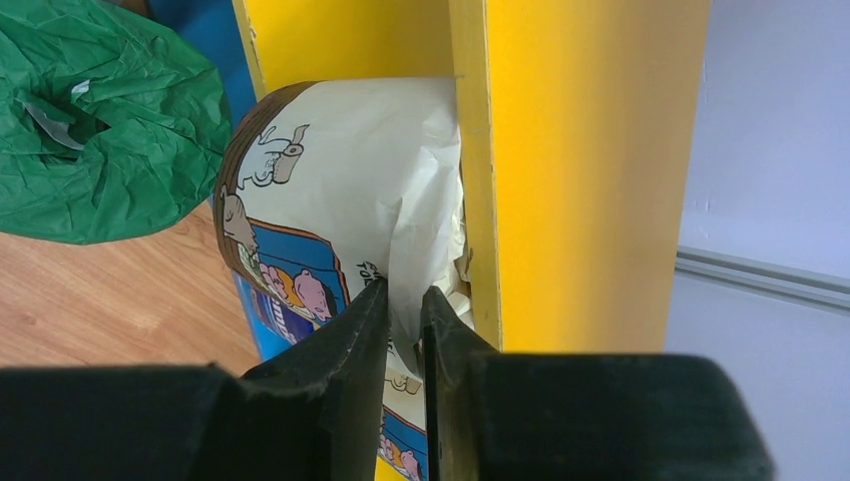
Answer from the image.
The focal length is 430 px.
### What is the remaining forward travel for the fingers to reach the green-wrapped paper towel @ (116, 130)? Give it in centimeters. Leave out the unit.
7.0

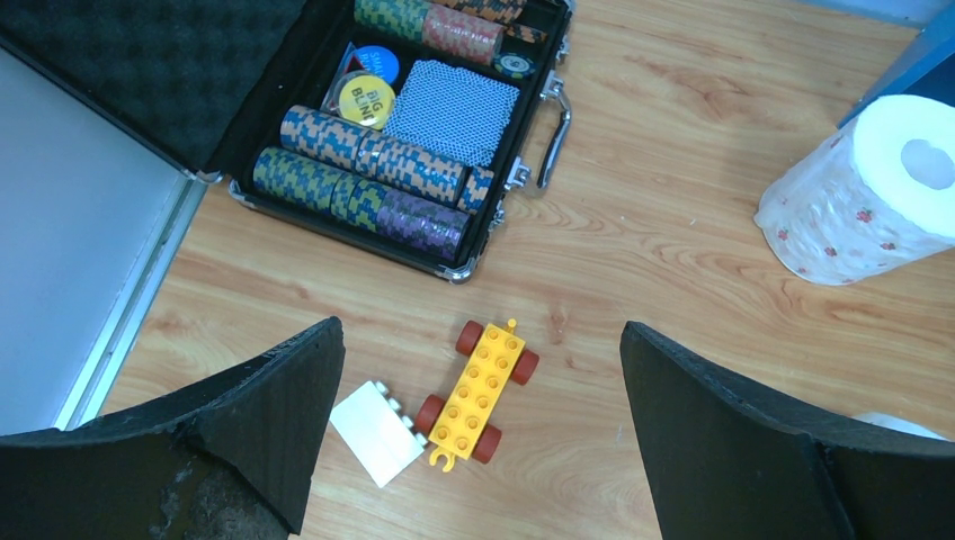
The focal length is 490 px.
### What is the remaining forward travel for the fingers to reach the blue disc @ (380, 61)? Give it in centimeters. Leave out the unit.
35.6

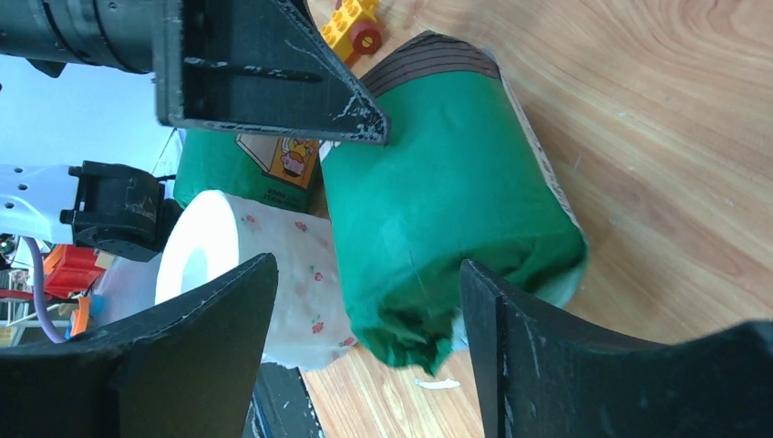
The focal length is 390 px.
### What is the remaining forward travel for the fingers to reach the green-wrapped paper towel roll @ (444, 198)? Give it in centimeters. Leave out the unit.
2.0

